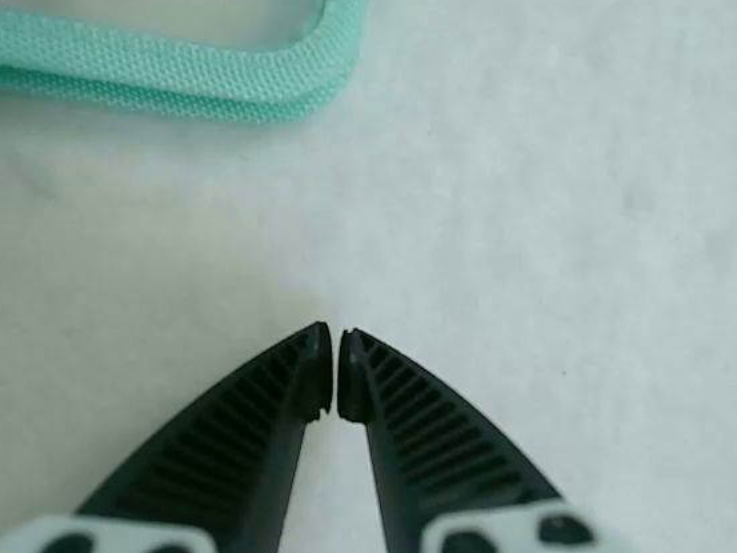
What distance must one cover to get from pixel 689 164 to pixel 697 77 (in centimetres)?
2.9

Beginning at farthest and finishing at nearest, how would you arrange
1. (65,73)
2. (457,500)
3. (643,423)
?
(643,423) > (65,73) > (457,500)

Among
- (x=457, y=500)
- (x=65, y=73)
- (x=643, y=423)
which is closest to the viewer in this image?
(x=457, y=500)

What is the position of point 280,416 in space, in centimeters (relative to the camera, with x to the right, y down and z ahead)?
(-1.5, 2.5, 10.6)

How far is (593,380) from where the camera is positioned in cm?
18.0

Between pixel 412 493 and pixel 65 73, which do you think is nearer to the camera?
pixel 412 493

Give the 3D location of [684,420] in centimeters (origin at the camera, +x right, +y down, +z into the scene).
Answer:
(9.8, 4.5, 18.6)

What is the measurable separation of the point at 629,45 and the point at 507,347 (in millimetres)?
103

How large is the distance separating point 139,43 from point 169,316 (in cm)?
6.7

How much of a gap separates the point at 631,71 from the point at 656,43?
14 millimetres

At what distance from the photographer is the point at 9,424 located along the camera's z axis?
0.487 feet

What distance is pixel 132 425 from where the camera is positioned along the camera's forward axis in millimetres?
153

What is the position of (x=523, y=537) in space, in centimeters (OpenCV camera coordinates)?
(1.9, 3.3, 7.6)

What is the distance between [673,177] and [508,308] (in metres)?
0.070

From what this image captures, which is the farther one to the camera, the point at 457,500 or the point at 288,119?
the point at 288,119

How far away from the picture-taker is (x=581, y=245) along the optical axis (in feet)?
0.596

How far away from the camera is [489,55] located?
0.585ft

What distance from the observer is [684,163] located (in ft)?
0.622

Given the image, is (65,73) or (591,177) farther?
(591,177)

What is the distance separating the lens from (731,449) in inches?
7.42

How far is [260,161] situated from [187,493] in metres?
0.098

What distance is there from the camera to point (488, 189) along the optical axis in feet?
0.578

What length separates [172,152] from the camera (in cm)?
16.0
